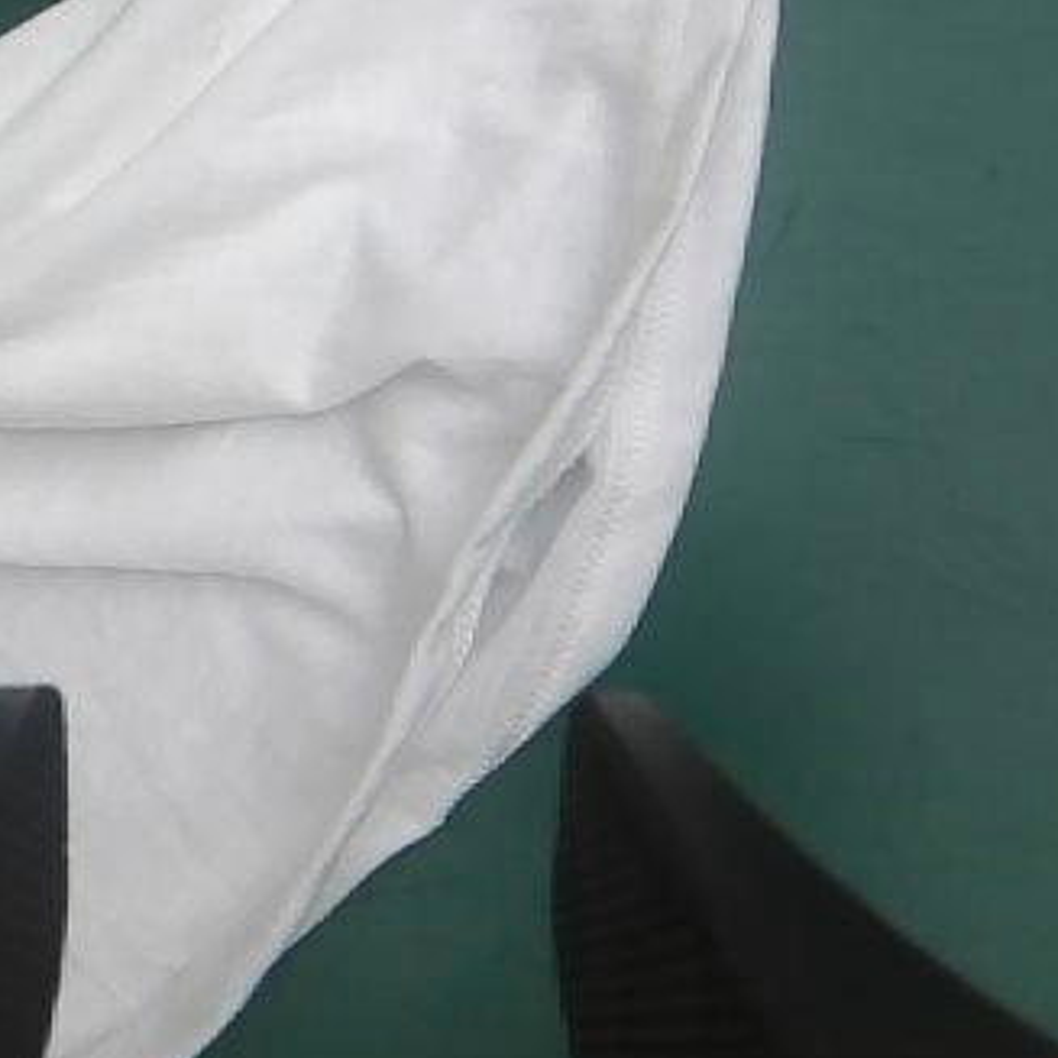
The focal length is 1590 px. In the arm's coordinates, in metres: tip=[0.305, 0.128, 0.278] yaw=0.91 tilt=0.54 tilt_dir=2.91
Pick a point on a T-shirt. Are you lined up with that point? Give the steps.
T-shirt: at (140, 331)
Where the gripper would land: (520, 679)
Offset right in the picture: about -0.067 m
Offset up in the picture: about 0.062 m
Picture right, in the arm's axes = (cos(yaw), sin(yaw)) = (cos(0.91), sin(0.91)) = (0.614, 0.790)
Picture up, in the arm's axes = (-sin(yaw), cos(yaw)) = (-0.790, 0.614)
Move = offset right * picture right + offset up * picture up = -0.067 * (0.614, 0.790) + 0.062 * (-0.790, 0.614) = (-0.090, -0.015) m
Target = tip + move = (0.305, 0.128) + (-0.090, -0.015) = (0.215, 0.113) m
Length of the move = sqrt((-0.090)^2 + (-0.015)^2) = 0.091 m
Lined up (within 0.02 m)? 0.091 >= 0.02, so no
